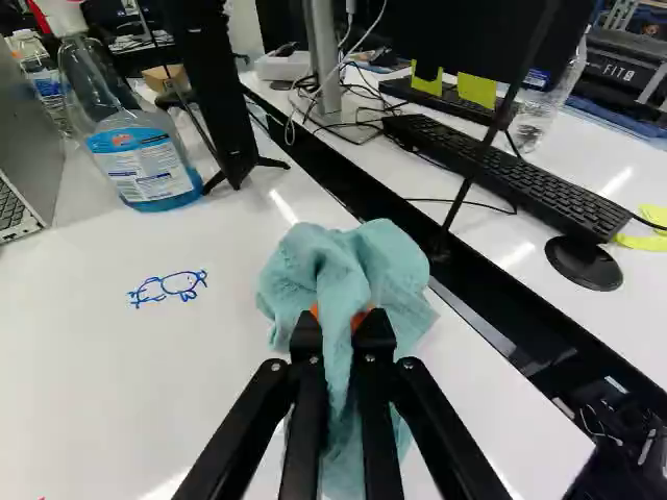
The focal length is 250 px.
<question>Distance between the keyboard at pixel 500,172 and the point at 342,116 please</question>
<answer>36.7 cm</answer>
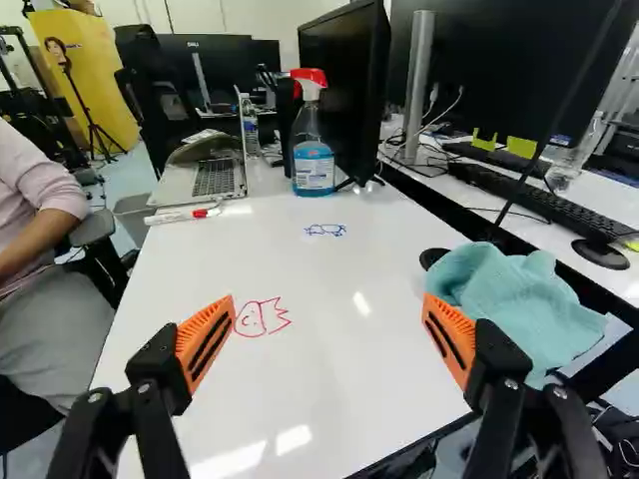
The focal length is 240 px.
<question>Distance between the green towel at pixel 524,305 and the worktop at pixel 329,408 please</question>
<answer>23.5 cm</answer>
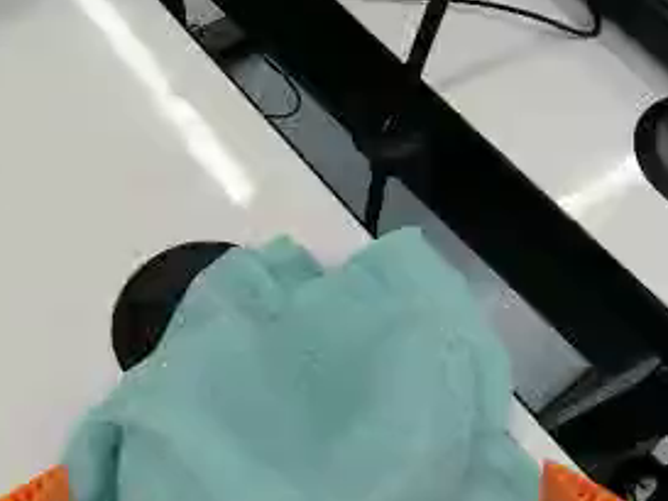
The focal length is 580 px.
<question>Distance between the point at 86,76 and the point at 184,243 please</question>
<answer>12.6 cm</answer>
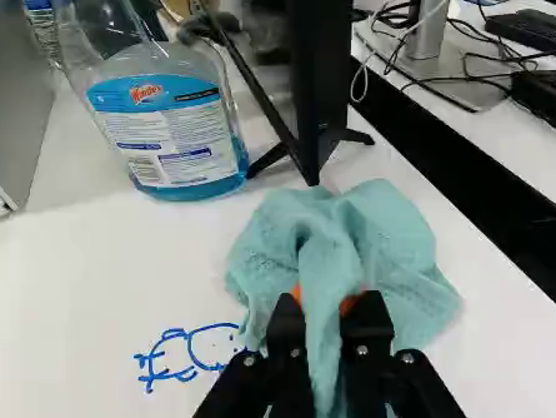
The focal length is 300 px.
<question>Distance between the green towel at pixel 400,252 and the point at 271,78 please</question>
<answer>17.6 cm</answer>
